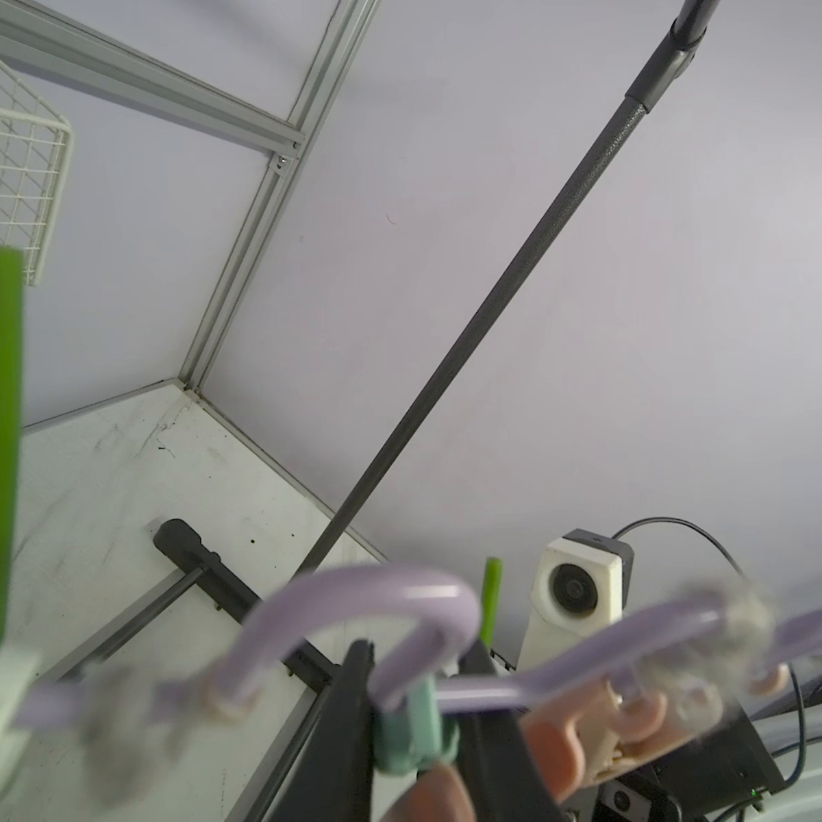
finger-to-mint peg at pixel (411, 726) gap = 1.9 cm
